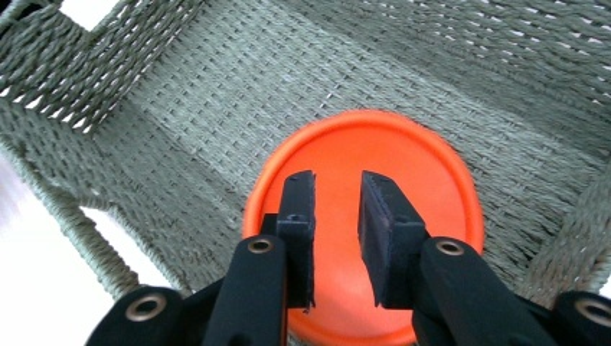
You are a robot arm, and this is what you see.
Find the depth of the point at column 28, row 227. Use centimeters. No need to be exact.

32 cm

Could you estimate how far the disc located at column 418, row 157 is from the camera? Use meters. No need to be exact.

0.22 m

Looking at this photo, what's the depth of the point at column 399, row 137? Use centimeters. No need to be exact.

22 cm

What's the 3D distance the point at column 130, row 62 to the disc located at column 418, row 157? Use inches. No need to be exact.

11 in

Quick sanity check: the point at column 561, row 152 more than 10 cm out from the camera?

yes

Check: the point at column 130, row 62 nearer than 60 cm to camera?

yes

